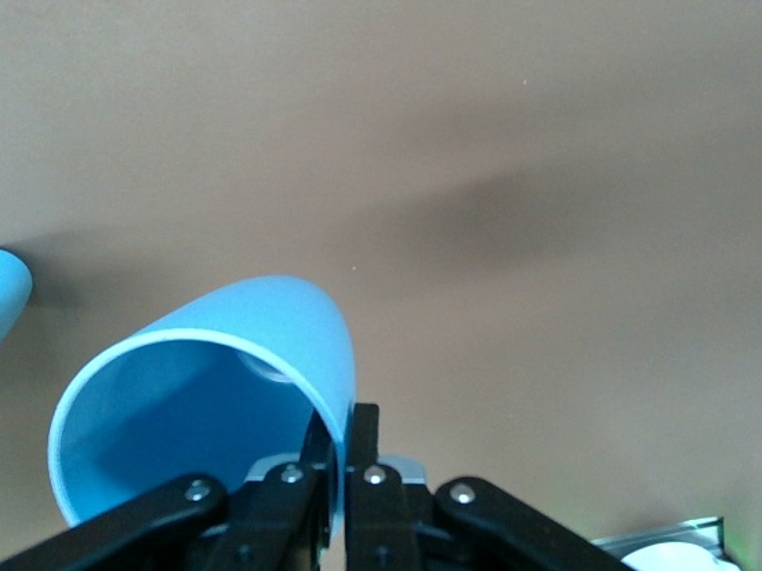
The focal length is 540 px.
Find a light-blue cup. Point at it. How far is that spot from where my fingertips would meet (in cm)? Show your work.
Where the fingertips would meet: at (349, 436), depth ≈ 16.4 cm
Light-blue cup: at (213, 391), depth ≈ 21.2 cm
Forward = object depth - fingertip depth = 21.2 - 16.4 = 4.8 cm
Right of the fingertips ≈ -5.7 cm
Down from the fingertips ≈ 0.0 cm
Straight-line distance = √(forward² + right² + down²) = √(4.8² + (-5.7)² + 0.0²) = 7.5 cm
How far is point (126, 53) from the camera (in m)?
0.385
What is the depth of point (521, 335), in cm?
49.2
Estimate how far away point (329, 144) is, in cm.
41.7
